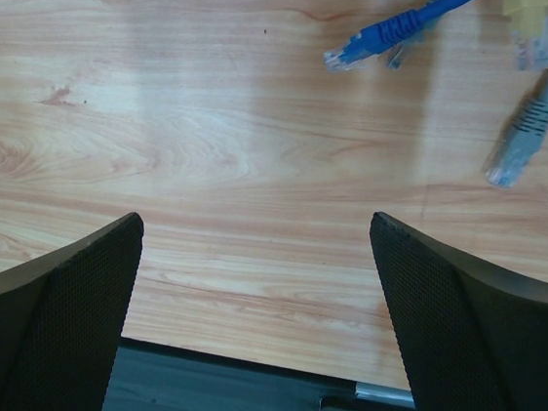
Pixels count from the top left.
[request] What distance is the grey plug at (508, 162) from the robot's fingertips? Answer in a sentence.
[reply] The grey plug at (508, 162) lies roughly 0.124 metres from the fingertips.
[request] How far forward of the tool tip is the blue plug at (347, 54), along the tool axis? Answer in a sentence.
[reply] The approach-axis offset between the TCP and the blue plug at (347, 54) is 0.069 metres.
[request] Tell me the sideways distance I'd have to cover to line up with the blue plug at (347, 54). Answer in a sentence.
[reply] In the left-right direction, the blue plug at (347, 54) is displaced from the claw by 0.040 metres right.
